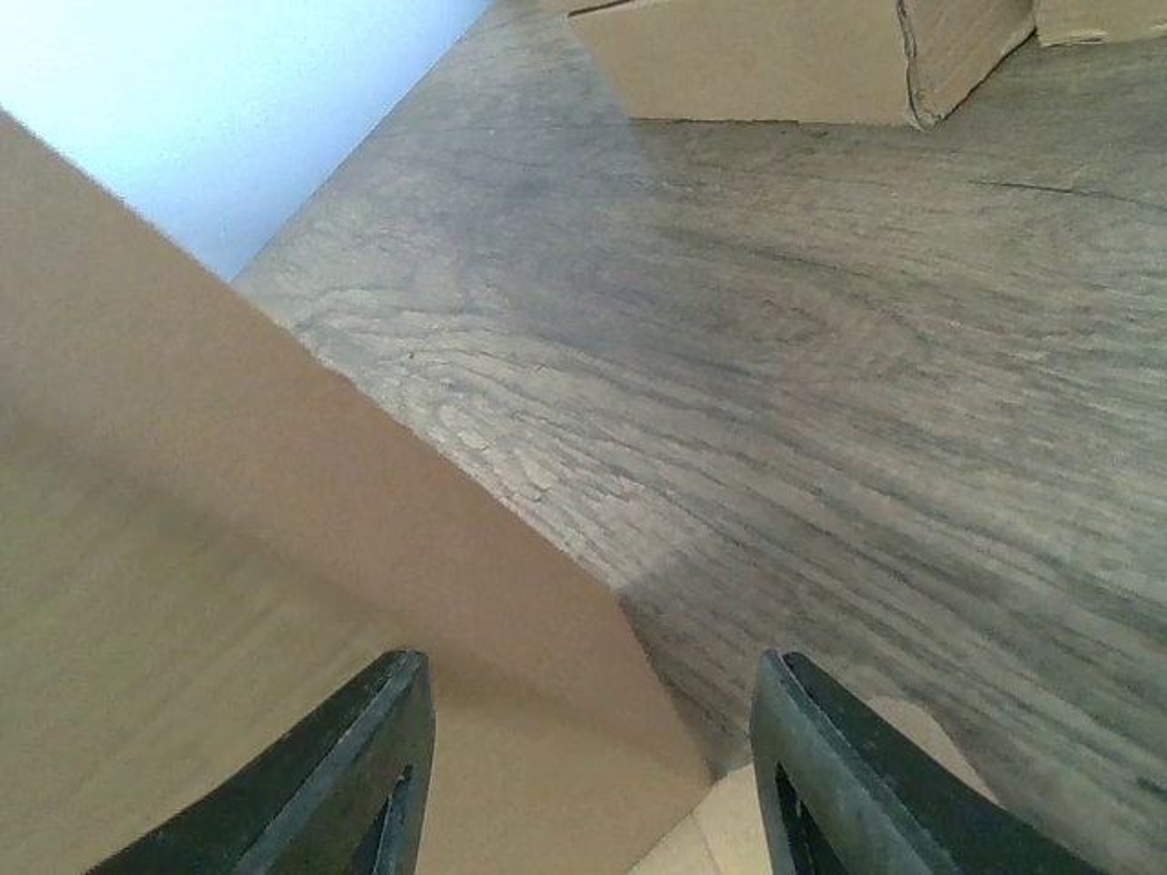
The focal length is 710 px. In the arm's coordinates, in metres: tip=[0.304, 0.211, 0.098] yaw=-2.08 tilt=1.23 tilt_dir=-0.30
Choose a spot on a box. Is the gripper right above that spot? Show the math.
Box: at (1124, 28)
Where the gripper would land: (800, 837)
Gap right in the picture ≈ 0.151 m
Gap up in the picture ≈ 0.209 m
Picture right, in the arm's axes = (cos(yaw), sin(yaw)) = (cos(-2.08), sin(-2.08)) = (-0.487, -0.873)
Picture up, in the arm's axes = (-sin(yaw), cos(yaw)) = (0.873, -0.487)
Move = gap right × picture right + gap up × picture up = 0.151 × (-0.487, -0.873) + 0.209 × (0.873, -0.487) = (0.109, -0.234) m
Target = tip + move = (0.304, 0.211) + (0.109, -0.234) = (0.413, -0.023) m
Length of the move = √(0.109² + (-0.234)²) = 0.258 m
Lined up (within 0.02 m)? 0.258 ≥ 0.02, so no
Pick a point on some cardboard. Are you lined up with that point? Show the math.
Cardboard: at (865, 62)
Where the gripper would land: (800, 837)
Gap right in the picture ≈ 0.081 m
Gap up in the picture ≈ 0.228 m
Picture right, in the arm's axes = (cos(yaw), sin(yaw)) = (cos(-2.08), sin(-2.08)) = (-0.487, -0.873)
Picture up, in the arm's axes = (-sin(yaw), cos(yaw)) = (0.873, -0.487)
Move = gap right × picture right + gap up × picture up = 0.081 × (-0.487, -0.873) + 0.228 × (0.873, -0.487) = (0.160, -0.182) m
Target = tip + move = (0.304, 0.211) + (0.160, -0.182) = (0.464, 0.029) m
Length of the move = √(0.160² + (-0.182)²) = 0.242 m
Lined up (within 0.02 m)? 0.242 ≥ 0.02, so no
